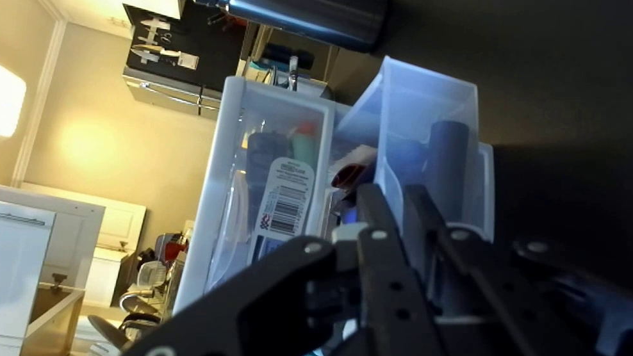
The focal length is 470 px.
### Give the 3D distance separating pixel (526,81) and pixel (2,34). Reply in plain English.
The actual distance between pixel (526,81) and pixel (2,34) is close to 3.707 meters.

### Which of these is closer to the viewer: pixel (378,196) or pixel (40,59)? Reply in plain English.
Between pixel (378,196) and pixel (40,59), the one that comes first in depth is pixel (378,196).

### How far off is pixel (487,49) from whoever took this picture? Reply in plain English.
Pixel (487,49) sits 0.325 meters from the camera.

